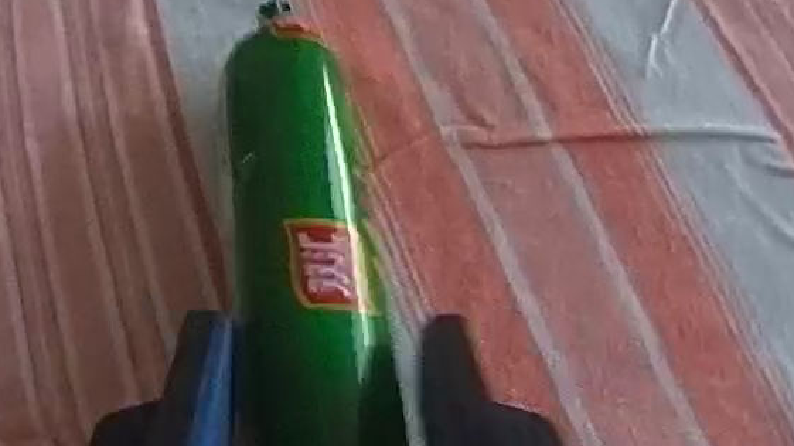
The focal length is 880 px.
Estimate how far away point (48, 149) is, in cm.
15.7
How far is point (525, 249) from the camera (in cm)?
14.3
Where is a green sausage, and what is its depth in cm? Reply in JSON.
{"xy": [319, 388], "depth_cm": 10.9}
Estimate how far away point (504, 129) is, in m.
0.155
